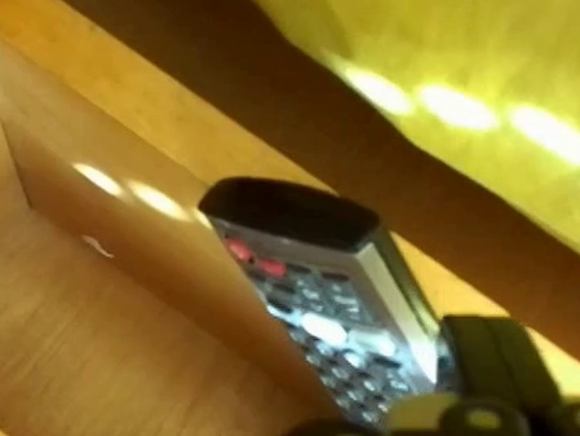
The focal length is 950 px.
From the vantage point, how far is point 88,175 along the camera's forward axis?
287 mm

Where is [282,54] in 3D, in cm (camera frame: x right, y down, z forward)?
(-0.3, -6.8, 40.2)

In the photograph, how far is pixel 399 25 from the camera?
23.0 cm

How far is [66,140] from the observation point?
27.4 centimetres

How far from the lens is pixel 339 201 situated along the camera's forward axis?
0.19 meters

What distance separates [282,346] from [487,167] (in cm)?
9.7

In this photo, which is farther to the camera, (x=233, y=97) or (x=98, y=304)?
(x=233, y=97)

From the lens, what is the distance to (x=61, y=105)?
0.25 metres

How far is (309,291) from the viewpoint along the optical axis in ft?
0.66

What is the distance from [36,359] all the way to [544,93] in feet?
0.72

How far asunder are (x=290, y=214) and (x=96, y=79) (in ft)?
0.24

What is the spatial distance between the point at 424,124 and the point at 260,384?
0.474 ft

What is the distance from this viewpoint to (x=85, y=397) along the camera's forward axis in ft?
1.15

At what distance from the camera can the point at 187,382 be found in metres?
0.35

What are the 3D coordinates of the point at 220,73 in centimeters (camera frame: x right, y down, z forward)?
(-2.9, -6.0, 39.8)

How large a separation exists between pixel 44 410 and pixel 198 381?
5.7 cm

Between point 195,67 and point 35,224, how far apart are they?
93mm

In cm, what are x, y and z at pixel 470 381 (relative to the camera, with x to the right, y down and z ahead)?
(2.7, 2.4, 14.0)

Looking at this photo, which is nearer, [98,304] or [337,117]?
[98,304]

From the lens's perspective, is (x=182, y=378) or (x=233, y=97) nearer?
(x=182, y=378)

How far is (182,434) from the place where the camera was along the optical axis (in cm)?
34.9
